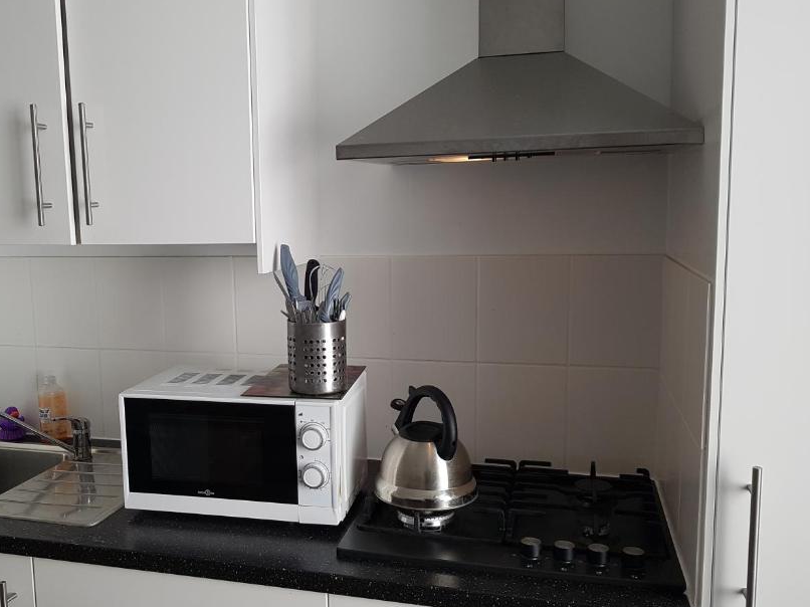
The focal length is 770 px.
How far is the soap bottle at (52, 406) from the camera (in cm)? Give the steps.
Edges: (52, 374), (56, 439)
Real size ≈ 17.7 cm
Size in pixels = √((56 − 52)² + (439 − 374)²) = 65 px
Distance from the camera = focal length × real size ÷ size in pixels = 770 × 17.7 ÷ 65 = 209.7 cm
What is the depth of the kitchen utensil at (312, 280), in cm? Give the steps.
Edges: (313, 259), (310, 300)
Real size ≈ 8.6 cm
Size in pixels = √((313 − 310)² + (300 − 259)²) = 41 px
Distance from the camera = focal length × real size ÷ size in pixels = 770 × 8.6 ÷ 41 = 161.5 cm
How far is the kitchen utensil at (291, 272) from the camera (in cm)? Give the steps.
Edges: (282, 244), (297, 300)
Real size ≈ 11.7 cm
Size in pixels = √((297 − 282)² + (300 − 244)²) = 58 px
Distance from the camera = focal length × real size ÷ size in pixels = 770 × 11.7 ÷ 58 = 155.3 cm
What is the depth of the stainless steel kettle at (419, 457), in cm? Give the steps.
Edges: (425, 384), (425, 514)
Real size ≈ 24.7 cm
Size in pixels = 514 − 384 = 130 px
Distance from the camera = focal length × real size ÷ size in pixels = 770 × 24.7 ÷ 130 = 146.3 cm
